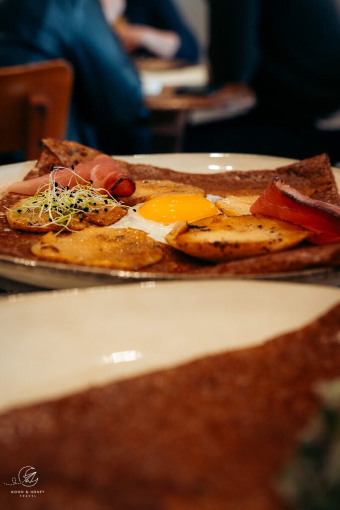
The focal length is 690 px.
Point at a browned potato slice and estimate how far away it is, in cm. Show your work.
Location: (233, 236)
Edges: (166, 239), (308, 233)
Size in pixels = sqrt((308 - 166)^2 + (239 - 233)^2) = 142 px
Actual size: about 7.1 cm
Distance from the camera = focal length * actual size / size in pixels = 690 * 7.1 / 142 = 34.5 cm
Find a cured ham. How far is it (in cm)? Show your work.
Location: (82, 175)
Edges: (9, 186), (132, 179)
Size in pixels = sqrt((132 - 9)^2 + (186 - 179)^2) = 123 px
Actual size: about 7.5 cm
Distance from the camera = focal length * actual size / size in pixels = 690 * 7.5 / 123 = 42.1 cm
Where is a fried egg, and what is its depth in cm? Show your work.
Location: (167, 213)
Edges: (110, 226), (219, 197)
Size in pixels = sqrt((219 - 110)^2 + (226 - 197)^2) = 113 px
Actual size: about 6.5 cm
Distance from the camera = focal length * actual size / size in pixels = 690 * 6.5 / 113 = 39.7 cm
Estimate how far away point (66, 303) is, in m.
0.28
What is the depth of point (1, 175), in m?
0.45
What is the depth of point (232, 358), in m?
0.27
